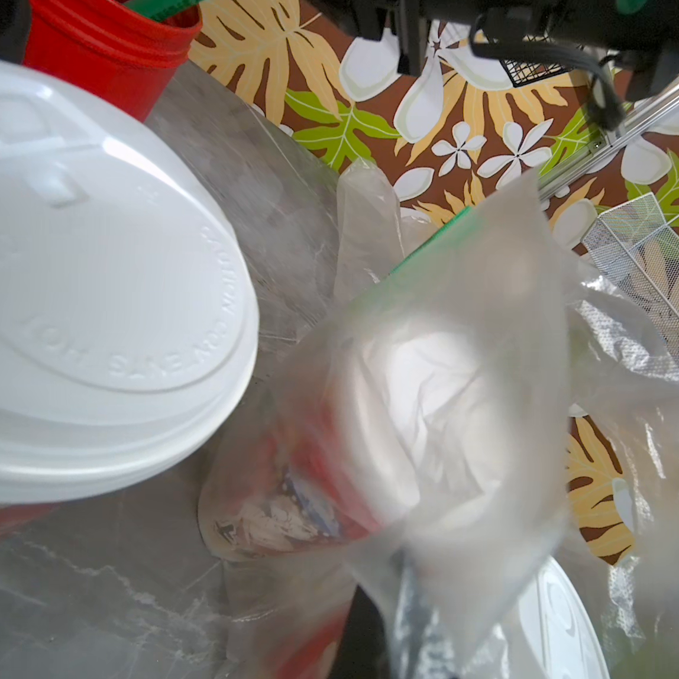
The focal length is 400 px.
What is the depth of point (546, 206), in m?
0.830
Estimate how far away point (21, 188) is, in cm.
7.4
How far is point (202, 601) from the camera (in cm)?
23.0
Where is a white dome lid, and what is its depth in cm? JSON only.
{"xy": [41, 316], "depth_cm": 6.8}
